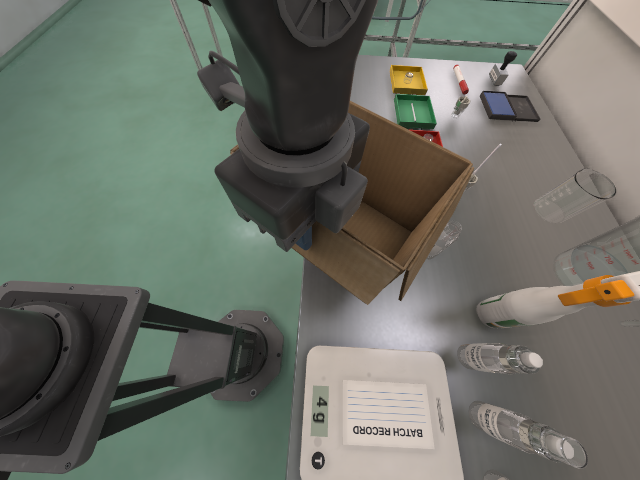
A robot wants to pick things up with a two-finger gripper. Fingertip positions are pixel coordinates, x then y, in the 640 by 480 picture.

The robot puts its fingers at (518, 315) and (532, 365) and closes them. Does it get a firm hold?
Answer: No

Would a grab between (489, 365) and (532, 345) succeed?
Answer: Yes

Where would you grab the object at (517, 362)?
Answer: [[504, 340], [519, 379]]

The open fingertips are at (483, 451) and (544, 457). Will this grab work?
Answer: No

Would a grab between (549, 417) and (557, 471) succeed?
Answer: Yes

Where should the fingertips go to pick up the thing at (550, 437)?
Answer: [[542, 412], [546, 470]]

